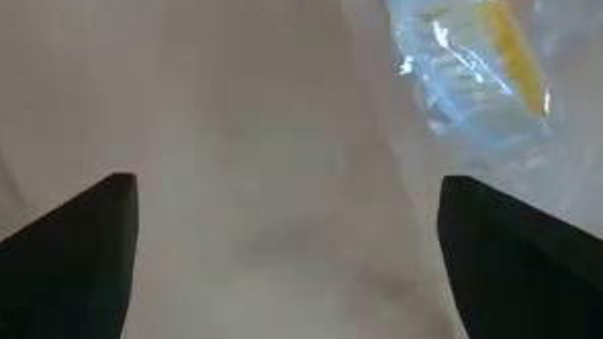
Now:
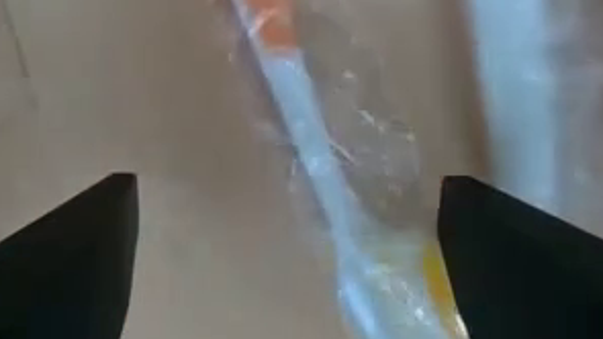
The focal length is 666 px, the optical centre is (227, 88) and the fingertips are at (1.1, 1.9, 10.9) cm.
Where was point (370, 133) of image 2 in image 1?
out of view
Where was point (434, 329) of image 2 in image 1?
[508, 92]
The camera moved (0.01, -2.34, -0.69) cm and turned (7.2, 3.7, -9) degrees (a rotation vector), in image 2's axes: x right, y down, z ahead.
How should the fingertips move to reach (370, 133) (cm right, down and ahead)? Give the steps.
Match in image 1: out of view, so can't triangulate
Depth ≈ 11.4 cm
Right of the camera = (x − centre x) × depth ÷ focal length = (370 − 227) × 11.4 ÷ 666 = 2.4 cm
Down from the camera = (y − centre y) × depth ÷ focal length = (133 − 88) × 11.4 ÷ 666 = 0.8 cm
From the fingertips = (right, down, depth) − fingertips = (2.4, 0.8, 11.4) − (1.1, 1.9, 10.9) = (1.3, -1.1, 0.5) cm
Would closing now pinch that exact spot? maybe
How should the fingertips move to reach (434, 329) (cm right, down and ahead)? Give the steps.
Match in image 1: (508, 92)
Lens distortion: small
With the camera's turn undone = (508, 92) rotated by (-7.2, -3.7, 9) degrees = (451, 215)
Parallax in y = 215 − 329 = -114 px
Pixels from centre = 215 − 88 = 127 px
Depth = (focal length × move down − pixels from centre × move ahead) ÷ parallax = (666 × (-2.34) − 127 × (-0.69)) ÷ (-114) = (-1558.44 − (-87.63)) ÷ (-114) = -1470.81 ÷ (-114) = 12.9 cm
Right of the camera = (x − centre x) × depth ÷ focal length = (434 − 227) × 12.9 ÷ 666 = 4.0 cm
Down from the camera = (y − centre y) × depth ÷ focal length = (329 − 88) × 12.9 ÷ 666 = 4.7 cm
From the fingertips = (right, down, depth) − fingertips = (4.0, 4.7, 12.9) − (1.1, 1.9, 10.9) = (2.9, 2.8, 2.0) cm
Would closing now pinch that exact spot? no
